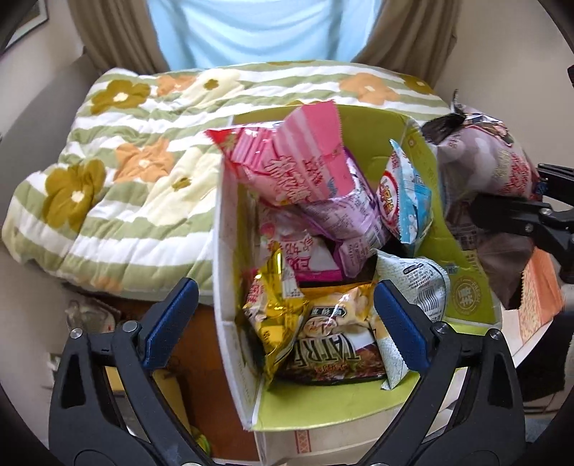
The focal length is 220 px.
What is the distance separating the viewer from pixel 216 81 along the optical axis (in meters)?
0.810

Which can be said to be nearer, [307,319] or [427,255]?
[307,319]

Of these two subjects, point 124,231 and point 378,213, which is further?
point 124,231

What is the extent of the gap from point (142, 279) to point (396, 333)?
1.850ft

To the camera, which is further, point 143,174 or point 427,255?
point 143,174

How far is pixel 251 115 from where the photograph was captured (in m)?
0.244

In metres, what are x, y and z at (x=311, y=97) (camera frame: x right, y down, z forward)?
(0.102, -0.507, 0.803)

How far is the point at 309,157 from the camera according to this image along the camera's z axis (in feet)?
0.562

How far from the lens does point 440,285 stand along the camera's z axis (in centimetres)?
15.7

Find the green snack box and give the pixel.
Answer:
(462,258)

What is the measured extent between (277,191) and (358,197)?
0.298 feet

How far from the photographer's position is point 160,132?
708mm

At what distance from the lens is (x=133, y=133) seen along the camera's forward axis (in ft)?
2.143

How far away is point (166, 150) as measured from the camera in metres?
0.667

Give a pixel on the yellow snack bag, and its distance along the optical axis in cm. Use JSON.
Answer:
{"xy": [276, 305], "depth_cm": 18.2}

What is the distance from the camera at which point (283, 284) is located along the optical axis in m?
0.194

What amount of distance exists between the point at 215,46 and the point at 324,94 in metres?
0.734

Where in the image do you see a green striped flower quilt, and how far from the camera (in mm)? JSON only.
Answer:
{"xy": [118, 151], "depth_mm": 589}

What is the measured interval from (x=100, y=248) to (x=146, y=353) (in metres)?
0.624

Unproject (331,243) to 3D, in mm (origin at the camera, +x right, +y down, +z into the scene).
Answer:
(51, 26, 246)
